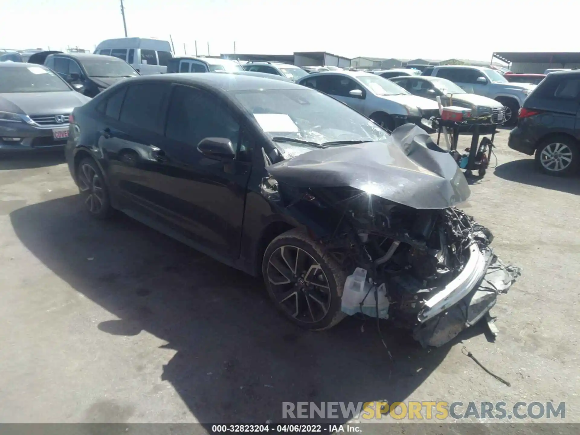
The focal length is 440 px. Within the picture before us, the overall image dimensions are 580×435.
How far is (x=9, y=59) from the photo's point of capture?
65.1 ft

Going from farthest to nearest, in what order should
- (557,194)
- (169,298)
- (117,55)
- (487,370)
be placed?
1. (117,55)
2. (557,194)
3. (169,298)
4. (487,370)

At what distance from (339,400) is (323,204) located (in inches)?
50.7

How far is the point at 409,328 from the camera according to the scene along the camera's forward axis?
2879mm

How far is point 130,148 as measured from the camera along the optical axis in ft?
14.8

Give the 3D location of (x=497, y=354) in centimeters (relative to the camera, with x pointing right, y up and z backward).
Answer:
(151, -100, -321)

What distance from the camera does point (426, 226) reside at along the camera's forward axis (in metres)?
3.04

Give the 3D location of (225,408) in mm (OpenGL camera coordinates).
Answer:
(-390, -1153, -2664)

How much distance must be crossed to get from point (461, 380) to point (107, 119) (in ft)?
14.1

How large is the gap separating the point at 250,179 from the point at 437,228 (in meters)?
1.45

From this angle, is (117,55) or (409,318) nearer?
(409,318)

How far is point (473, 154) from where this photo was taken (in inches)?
297

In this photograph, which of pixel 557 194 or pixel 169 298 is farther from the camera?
pixel 557 194

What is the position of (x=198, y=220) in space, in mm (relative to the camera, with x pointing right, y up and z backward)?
(-813, -23, -3924)

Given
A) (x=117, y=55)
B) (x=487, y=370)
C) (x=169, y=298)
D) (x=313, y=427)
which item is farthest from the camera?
(x=117, y=55)

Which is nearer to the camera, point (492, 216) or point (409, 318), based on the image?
point (409, 318)

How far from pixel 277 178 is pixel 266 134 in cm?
63

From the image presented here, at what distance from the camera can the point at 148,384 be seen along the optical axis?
283 centimetres

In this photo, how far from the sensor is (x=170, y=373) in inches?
115

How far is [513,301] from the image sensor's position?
3887mm

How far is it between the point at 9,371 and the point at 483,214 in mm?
5522

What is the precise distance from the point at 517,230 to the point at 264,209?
145 inches

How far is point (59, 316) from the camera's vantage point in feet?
11.5
